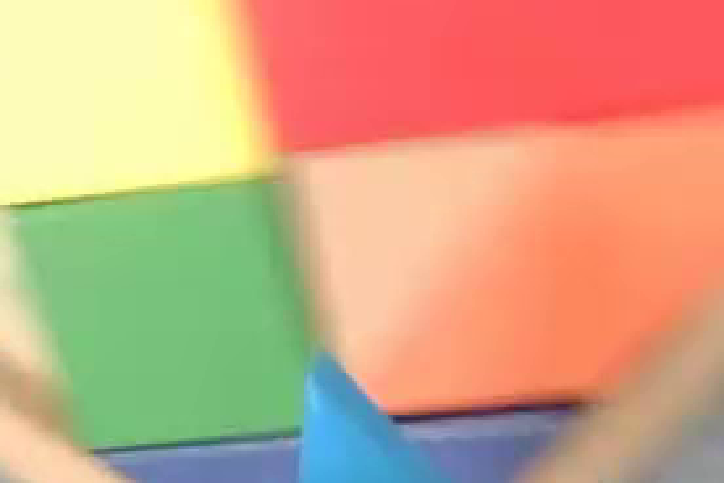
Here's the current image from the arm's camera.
To help someone find the green square, should I tell them to look right of the yellow triangle in the image? Answer: yes
Counting sideways only, which of the green square or the yellow triangle sits farther from the right side of the frame? Answer: the yellow triangle
